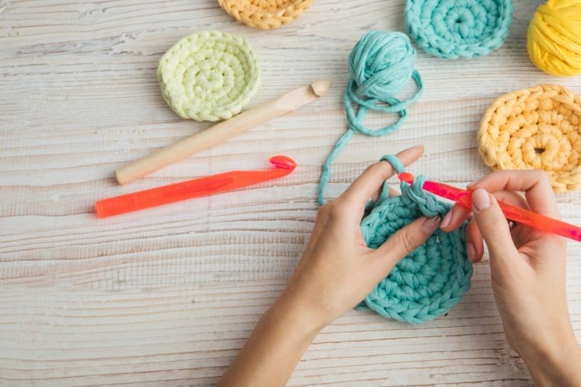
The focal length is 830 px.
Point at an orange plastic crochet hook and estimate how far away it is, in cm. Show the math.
Location: (192, 189)
Endpoints: (95, 210), (294, 166)
Size in the image = sqrt((294 - 95)**2 + (210 - 166)**2) = 204 px
True size ~ 15.1 cm
Depth = focal length * true size / size in the image = 830 * 15.1 / 204 = 61.4 cm
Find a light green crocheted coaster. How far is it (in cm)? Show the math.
Location: (209, 76)
Endpoints: (160, 85), (257, 64)
Size in the image = sqrt((257 - 160)**2 + (85 - 64)**2) = 99 px
True size ~ 7.7 cm
Depth = focal length * true size / size in the image = 830 * 7.7 / 99 = 64.6 cm
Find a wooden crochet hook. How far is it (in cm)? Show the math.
Location: (223, 131)
Endpoints: (117, 178), (332, 83)
Size in the image = sqrt((332 - 117)**2 + (178 - 83)**2) = 235 px
True size ~ 17.6 cm
Depth = focal length * true size / size in the image = 830 * 17.6 / 235 = 62.2 cm
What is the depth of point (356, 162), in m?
0.621
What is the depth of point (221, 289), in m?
0.596
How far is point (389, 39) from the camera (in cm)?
59.9
